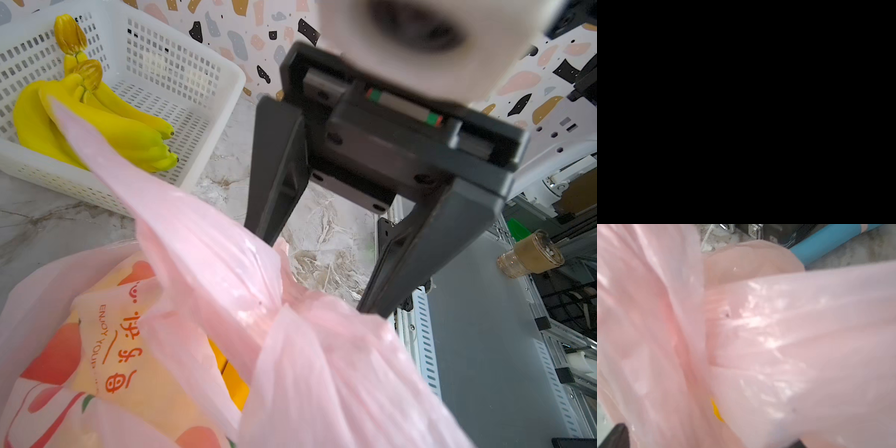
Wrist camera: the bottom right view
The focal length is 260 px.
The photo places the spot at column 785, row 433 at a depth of 80 millimeters.
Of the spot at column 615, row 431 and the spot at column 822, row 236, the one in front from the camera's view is the spot at column 615, row 431.
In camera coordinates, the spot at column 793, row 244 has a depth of 386 millimeters.
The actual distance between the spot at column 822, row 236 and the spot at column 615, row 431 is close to 362 millimeters.
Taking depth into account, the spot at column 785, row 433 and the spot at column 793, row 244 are 347 millimeters apart.
